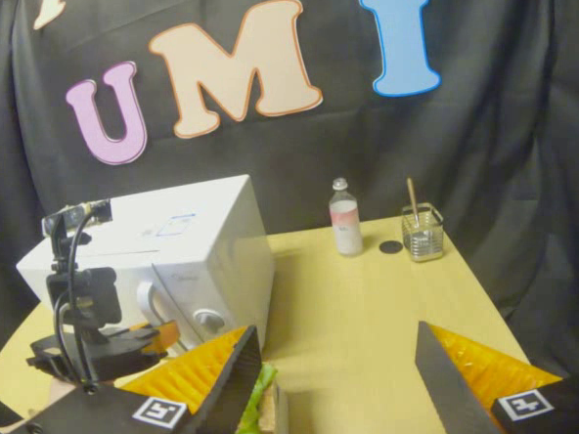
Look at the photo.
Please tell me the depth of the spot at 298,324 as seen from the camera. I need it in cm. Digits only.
53.9
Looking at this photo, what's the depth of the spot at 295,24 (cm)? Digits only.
55.7
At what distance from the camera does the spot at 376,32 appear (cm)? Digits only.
54.9
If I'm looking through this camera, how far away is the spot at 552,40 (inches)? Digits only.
17.7
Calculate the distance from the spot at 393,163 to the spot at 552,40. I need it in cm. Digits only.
58.9
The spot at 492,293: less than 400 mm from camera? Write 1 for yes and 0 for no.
0
